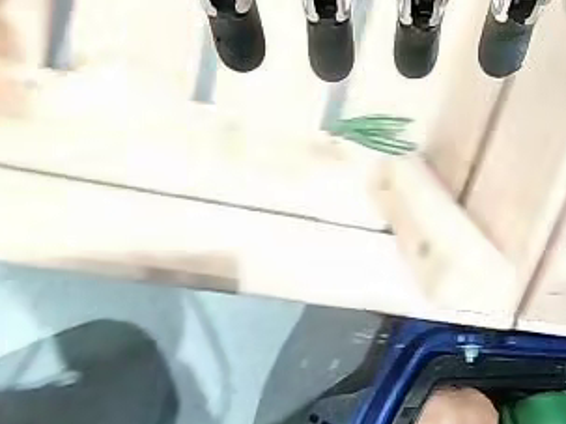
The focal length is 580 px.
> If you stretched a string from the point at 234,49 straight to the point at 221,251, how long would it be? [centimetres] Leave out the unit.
11.5
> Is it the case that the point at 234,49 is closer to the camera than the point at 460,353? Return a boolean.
True
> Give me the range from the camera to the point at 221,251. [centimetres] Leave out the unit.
25.8
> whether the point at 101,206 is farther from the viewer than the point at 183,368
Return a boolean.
False
